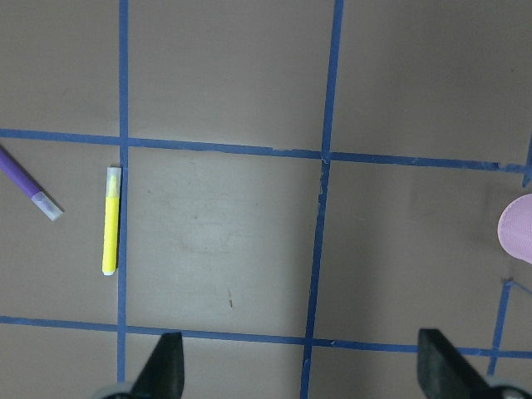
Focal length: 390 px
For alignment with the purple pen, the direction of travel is left.
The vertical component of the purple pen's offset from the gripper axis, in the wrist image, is 2.5 inches up.
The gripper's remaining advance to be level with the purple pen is 12.0 inches.
